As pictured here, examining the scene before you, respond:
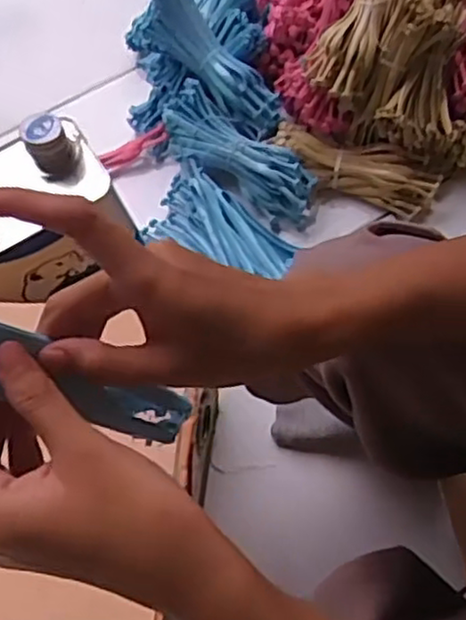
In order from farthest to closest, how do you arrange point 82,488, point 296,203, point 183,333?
point 296,203
point 183,333
point 82,488

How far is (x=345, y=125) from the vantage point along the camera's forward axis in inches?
32.53

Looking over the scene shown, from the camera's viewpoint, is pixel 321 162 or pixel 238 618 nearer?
pixel 238 618

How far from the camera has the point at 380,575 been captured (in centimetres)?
38.4

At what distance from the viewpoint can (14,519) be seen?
0.25 meters

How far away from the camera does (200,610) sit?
0.25 meters

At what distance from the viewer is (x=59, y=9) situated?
1.27 m

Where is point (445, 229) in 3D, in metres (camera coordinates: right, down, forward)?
(0.267, -0.102, 0.840)

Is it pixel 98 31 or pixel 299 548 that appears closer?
pixel 299 548

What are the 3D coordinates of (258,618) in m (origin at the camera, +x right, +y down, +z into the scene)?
(0.010, 0.111, 0.253)

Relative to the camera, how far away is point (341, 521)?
2.443 feet

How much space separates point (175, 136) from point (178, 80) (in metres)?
0.07

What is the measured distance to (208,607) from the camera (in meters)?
0.25

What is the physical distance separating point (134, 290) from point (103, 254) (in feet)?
0.06

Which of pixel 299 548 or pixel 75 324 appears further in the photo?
pixel 299 548

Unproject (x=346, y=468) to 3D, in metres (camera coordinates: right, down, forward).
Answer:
(0.124, 0.172, 0.748)

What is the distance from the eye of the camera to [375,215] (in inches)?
33.15

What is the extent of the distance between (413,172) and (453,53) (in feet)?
0.48

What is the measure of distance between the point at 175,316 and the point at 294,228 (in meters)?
0.58

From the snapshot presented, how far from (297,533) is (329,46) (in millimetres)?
546

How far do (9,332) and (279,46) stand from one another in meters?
0.71

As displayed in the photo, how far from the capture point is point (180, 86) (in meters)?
0.87

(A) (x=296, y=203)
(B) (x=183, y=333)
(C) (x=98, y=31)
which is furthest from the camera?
(C) (x=98, y=31)
